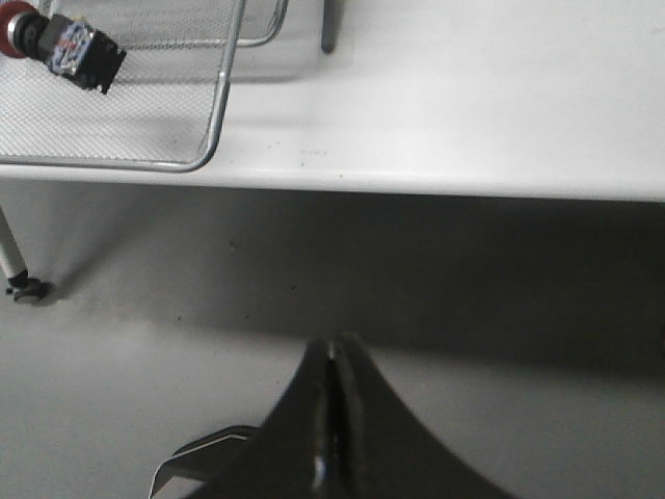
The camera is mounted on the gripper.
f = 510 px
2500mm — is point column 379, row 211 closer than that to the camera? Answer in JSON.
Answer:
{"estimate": true}
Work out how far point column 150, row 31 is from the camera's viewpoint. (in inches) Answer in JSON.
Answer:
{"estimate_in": 18.0}
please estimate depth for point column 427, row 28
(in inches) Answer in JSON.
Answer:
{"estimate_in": 16.0}
